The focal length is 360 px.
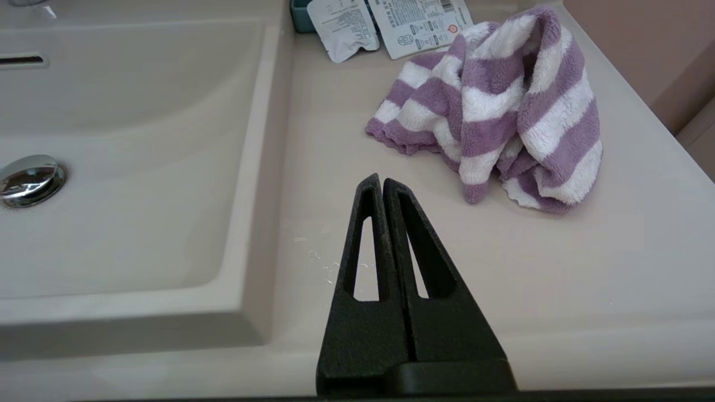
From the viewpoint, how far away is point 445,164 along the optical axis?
330mm

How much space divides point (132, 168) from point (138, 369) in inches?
9.92

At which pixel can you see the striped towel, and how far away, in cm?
(491, 105), 26.6 cm

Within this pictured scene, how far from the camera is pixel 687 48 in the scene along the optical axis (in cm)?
56.4

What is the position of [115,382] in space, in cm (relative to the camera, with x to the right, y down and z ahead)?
(-16.1, 12.0, 23.5)

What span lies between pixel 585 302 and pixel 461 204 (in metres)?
0.113

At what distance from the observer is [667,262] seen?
0.262 metres

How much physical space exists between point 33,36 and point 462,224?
491 mm

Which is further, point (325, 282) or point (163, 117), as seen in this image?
point (163, 117)

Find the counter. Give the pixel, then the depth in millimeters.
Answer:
[587, 268], 263 millimeters

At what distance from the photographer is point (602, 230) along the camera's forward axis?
0.922 feet

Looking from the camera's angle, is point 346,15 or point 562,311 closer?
point 562,311

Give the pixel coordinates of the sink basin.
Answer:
(134,183)

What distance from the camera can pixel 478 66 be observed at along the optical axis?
10.80 inches

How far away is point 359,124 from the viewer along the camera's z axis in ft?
1.193

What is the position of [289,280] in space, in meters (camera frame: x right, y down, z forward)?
(-0.052, 0.059, 0.271)

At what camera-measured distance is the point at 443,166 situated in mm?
329

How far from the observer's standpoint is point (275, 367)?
0.772ft

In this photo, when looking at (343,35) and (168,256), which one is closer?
(168,256)

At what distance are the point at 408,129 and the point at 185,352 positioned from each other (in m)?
0.247
